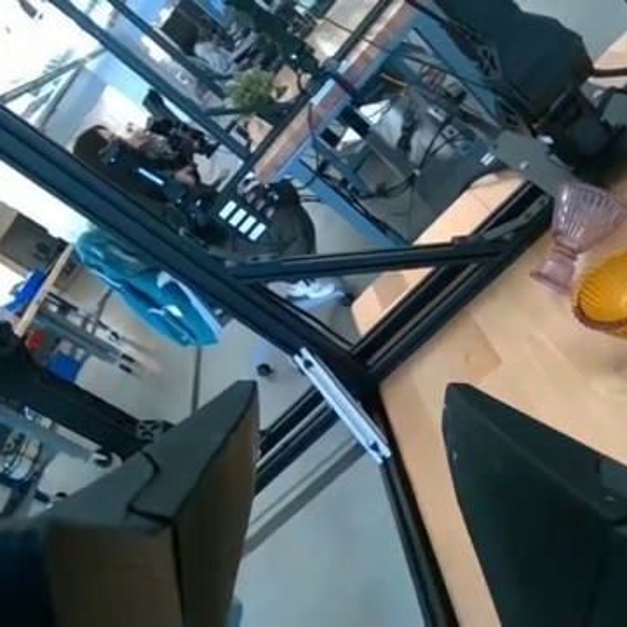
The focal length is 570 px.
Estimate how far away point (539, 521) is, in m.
0.072
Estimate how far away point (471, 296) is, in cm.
63.5
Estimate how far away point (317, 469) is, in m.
2.054
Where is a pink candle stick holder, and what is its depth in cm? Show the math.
Pixel: (591, 211)
Edges: (535, 279), (604, 189)
Size in the image = sqrt((604 - 535)^2 + (279 - 189)^2) = 113 px
True size: about 9.8 cm
Depth = focal length * true size / size in the image = 570 * 9.8 / 113 = 49.4 cm
